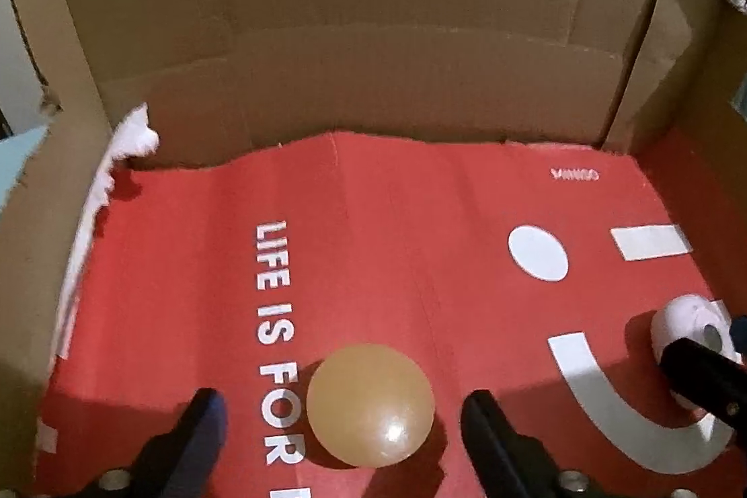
From the look of it, the tan ball is 12cm from the camera.
To fit around the tan ball, the fingers should spread 4cm.
Of the cardboard box and the red sheet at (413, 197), the one sitting further away is the red sheet.
